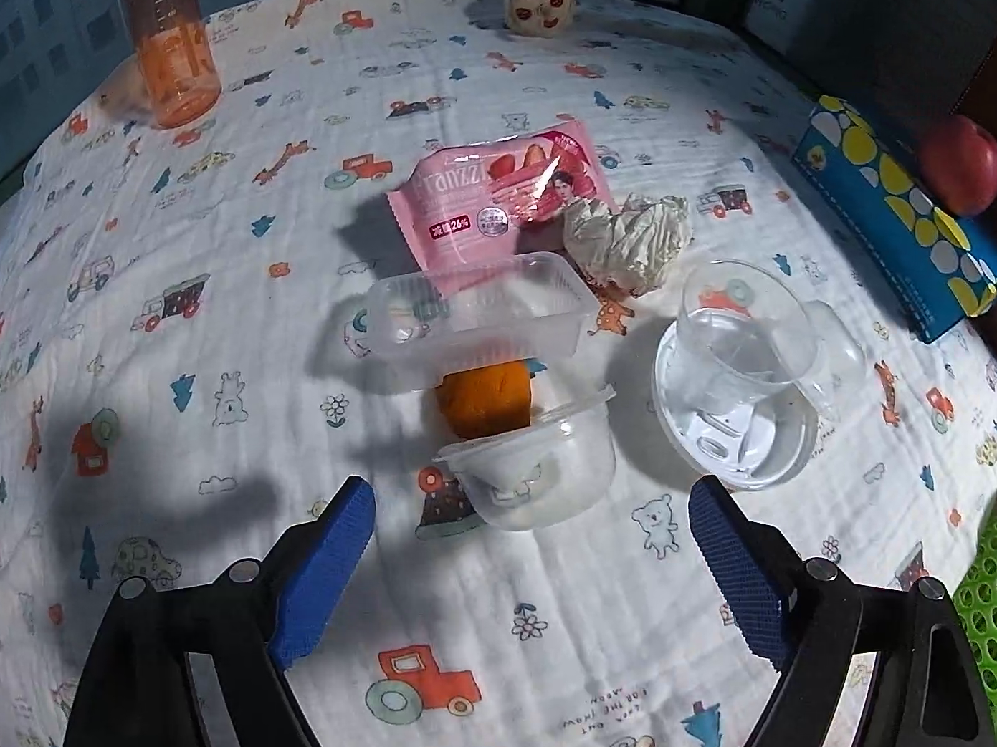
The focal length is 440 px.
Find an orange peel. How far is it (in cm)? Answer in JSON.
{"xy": [487, 402], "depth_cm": 17.1}
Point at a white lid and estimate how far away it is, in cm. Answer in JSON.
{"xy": [738, 427], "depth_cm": 19.7}
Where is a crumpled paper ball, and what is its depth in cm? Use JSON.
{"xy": [627, 241], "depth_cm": 18.8}
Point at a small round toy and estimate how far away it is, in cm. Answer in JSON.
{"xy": [537, 1], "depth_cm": 33.8}
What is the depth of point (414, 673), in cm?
13.3
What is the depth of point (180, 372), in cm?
17.3
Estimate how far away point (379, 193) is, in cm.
24.3
